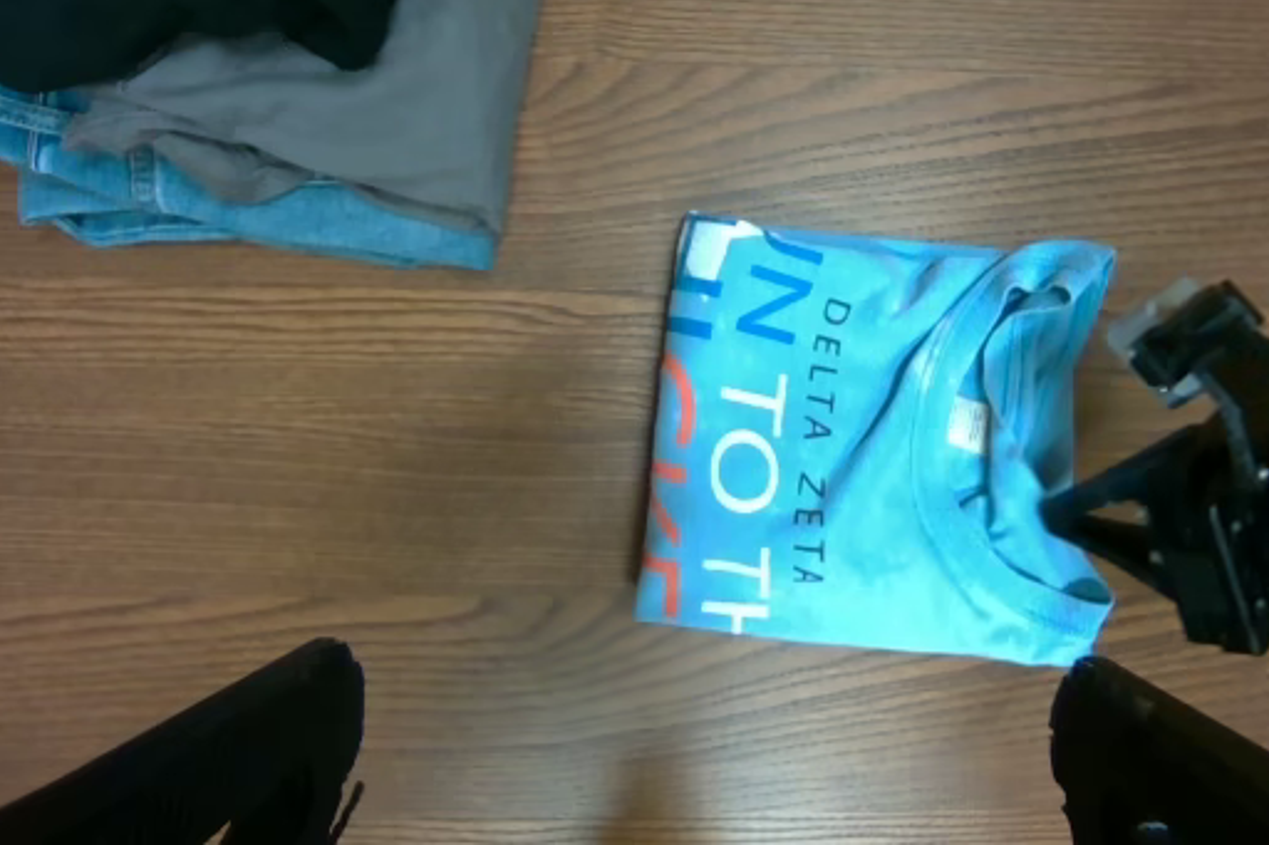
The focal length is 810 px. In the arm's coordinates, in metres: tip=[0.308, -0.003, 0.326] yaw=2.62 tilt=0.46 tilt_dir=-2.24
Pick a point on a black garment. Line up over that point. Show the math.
Black garment: pixel (63, 18)
Going straight down, the gripper lands at: (666, 470)
Error right in the picture: about -0.232 m
Error up in the picture: about 0.175 m
Picture right, in the arm's axes = (cos(yaw), sin(yaw)) = (cos(2.62), sin(2.62)) = (-0.867, 0.498)
Picture up, in the arm's axes = (-sin(yaw), cos(yaw)) = (-0.498, -0.867)
Move = error right * picture right + error up * picture up = -0.232 * (-0.867, 0.498) + 0.175 * (-0.498, -0.867) = (0.114, -0.267) m
Target = tip + move = (0.308, -0.003) + (0.114, -0.267) = (0.422, -0.270) m
Distance to move = sqrt(0.114^2 + (-0.267)^2) = 0.290 m
Lined up before moving (within 0.02 m)? 0.290 >= 0.02, so no
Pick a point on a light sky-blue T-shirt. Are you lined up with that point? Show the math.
Light sky-blue T-shirt: pixel (863, 459)
Going straight down, the gripper lands at: (666, 470)
Error right in the picture: about 0.095 m
Error up in the picture: about 0.006 m
Picture right, in the arm's axes = (cos(yaw), sin(yaw)) = (cos(2.62), sin(2.62)) = (-0.867, 0.498)
Picture up, in the arm's axes = (-sin(yaw), cos(yaw)) = (-0.498, -0.867)
Move = error right * picture right + error up * picture up = 0.095 * (-0.867, 0.498) + 0.006 * (-0.498, -0.867) = (-0.085, 0.042) m
Target = tip + move = (0.308, -0.003) + (-0.085, 0.042) = (0.223, 0.039) m
Distance to move = sqrt((-0.085)^2 + 0.042^2) = 0.095 m
Lined up (within 0.02 m)? 0.095 >= 0.02, so no
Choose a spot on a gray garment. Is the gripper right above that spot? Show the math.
Gray garment: pixel (246, 110)
Going straight down, the gripper lands at: (666, 470)
Error right in the picture: about -0.182 m
Error up in the picture: about 0.155 m
Picture right, in the arm's axes = (cos(yaw), sin(yaw)) = (cos(2.62), sin(2.62)) = (-0.867, 0.498)
Picture up, in the arm's axes = (-sin(yaw), cos(yaw)) = (-0.498, -0.867)
Move = error right * picture right + error up * picture up = -0.182 * (-0.867, 0.498) + 0.155 * (-0.498, -0.867) = (0.081, -0.225) m
Target = tip + move = (0.308, -0.003) + (0.081, -0.225) = (0.389, -0.228) m
Distance to move = sqrt(0.081^2 + (-0.225)^2) = 0.239 m
Lined up (within 0.02 m)? 0.239 >= 0.02, so no
